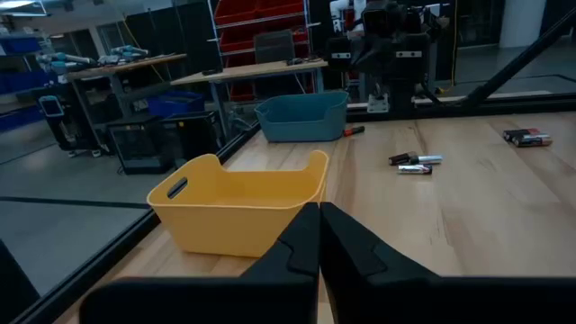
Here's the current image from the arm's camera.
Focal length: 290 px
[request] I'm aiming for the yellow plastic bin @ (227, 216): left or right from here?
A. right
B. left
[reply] B
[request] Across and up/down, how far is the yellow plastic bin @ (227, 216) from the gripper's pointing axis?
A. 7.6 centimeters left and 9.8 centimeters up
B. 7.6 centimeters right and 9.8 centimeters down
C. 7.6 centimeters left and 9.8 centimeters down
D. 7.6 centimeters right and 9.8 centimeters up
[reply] C
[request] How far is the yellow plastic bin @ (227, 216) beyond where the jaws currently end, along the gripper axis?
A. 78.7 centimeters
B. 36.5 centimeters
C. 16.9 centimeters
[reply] C
